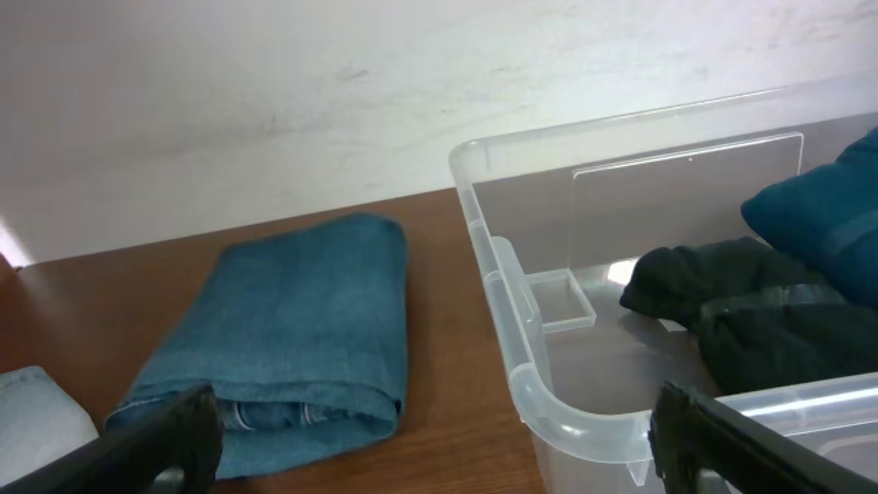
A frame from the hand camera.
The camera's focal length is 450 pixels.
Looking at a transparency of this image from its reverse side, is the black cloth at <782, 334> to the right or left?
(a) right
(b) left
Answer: b
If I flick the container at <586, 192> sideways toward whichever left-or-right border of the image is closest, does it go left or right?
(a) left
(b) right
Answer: b
